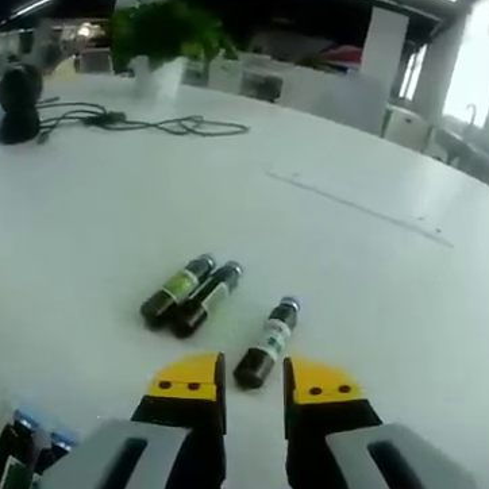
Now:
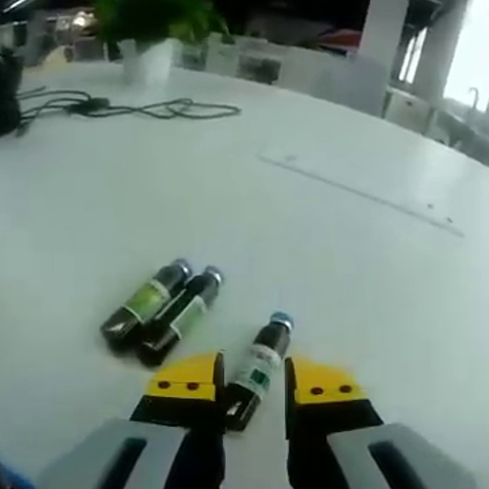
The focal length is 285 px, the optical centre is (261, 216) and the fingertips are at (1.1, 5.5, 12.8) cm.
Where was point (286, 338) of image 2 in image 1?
[296, 317]
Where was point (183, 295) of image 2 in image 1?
[210, 281]
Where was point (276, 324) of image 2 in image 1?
[287, 306]
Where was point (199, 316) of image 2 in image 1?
[223, 300]
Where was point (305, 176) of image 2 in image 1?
[311, 192]
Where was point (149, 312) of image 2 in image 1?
[183, 294]
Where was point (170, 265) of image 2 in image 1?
[198, 259]
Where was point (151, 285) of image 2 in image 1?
[184, 273]
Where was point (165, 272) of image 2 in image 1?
[194, 264]
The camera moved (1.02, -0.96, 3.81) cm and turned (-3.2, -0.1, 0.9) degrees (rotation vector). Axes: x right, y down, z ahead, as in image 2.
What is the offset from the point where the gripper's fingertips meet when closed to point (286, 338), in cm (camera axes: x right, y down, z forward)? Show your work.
In image 1: (296, 317)
Lens distortion: small
Without the rotation = (296, 317) rotated by (3.2, 0.1, -0.9) degrees = (297, 299)
Parallax in y = 299 - 338 = -39 px
Pixels from centre = 299 - 216 = 83 px
Depth = (focal length * move down - pixels from centre * move ahead) / parallax = (285 * (-0.96) - 83 * 3.81) / (-39) = (-273.6 - 316.23) / (-39) = -589.83 / (-39) = 15.1 cm
Right of the camera ~ 1.4 cm
Down from the camera ~ 6.9 cm
From the fingertips = (right, down, depth) - fingertips = (1.4, 6.9, 15.1) - (1.1, 5.5, 12.8) = (0.3, 1.4, 2.3) cm
Would the fingertips close on that exact spot? no
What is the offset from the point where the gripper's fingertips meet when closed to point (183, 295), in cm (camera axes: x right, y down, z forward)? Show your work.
In image 1: (210, 281)
Lens distortion: too large to triangulate
Estimated depth ~ 15.0 cm
Right of the camera ~ -4.4 cm
Down from the camera ~ 4.4 cm
From the fingertips = (right, down, depth) - fingertips = (-4.4, 4.4, 15.0) - (1.1, 5.5, 12.8) = (-5.5, -1.1, 2.2) cm
Would the fingertips close on that exact spot? no
